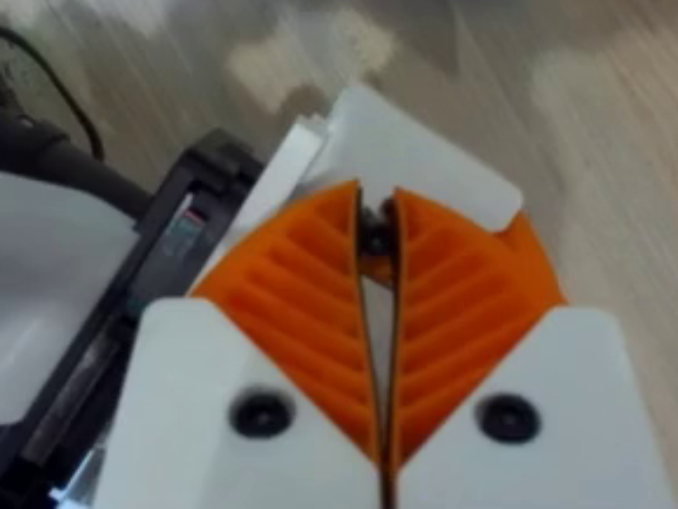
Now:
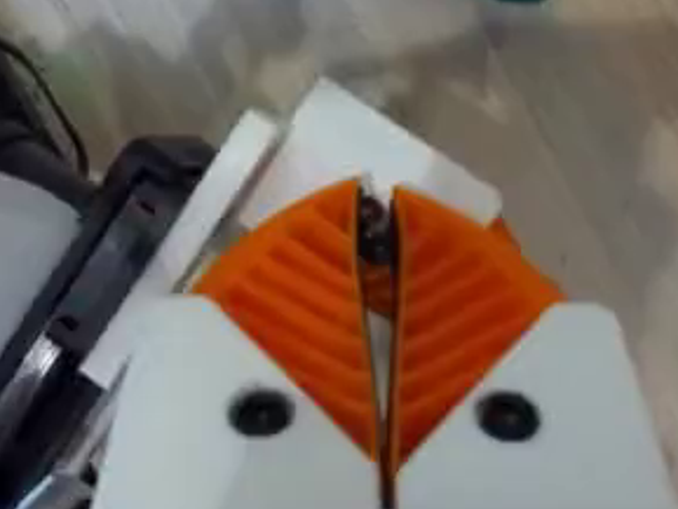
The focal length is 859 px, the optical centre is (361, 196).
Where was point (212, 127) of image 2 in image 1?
[190, 100]
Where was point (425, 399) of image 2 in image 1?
on the gripper
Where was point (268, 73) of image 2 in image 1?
[245, 46]
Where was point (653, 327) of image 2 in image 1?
[611, 273]
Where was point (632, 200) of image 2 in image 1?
[592, 158]
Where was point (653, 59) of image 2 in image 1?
[611, 27]
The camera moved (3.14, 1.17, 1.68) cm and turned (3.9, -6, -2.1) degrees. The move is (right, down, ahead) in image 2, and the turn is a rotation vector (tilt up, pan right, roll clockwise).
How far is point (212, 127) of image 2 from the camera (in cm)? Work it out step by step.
Match in image 1: (190, 100)
Lens distortion: small
Without the rotation = (190, 100) rotated by (-3.9, 6, 2.1) degrees = (285, 155)
Shift in x = 285 - 212 = 73 px
Pixels from centre = 285 - 361 = -76 px
Depth = (focal length * move right - pixels from centre * move ahead) / shift = (859 * 3.14 - (-76) * 1.68) / 73 = (2697.26 - (-127.68)) / 73 = 2824.94 / 73 = 38.7 cm
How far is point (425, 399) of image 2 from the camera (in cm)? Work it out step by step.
Match in image 1: it moves with the camera, so can't triangulate
Depth ≈ 12.7 cm
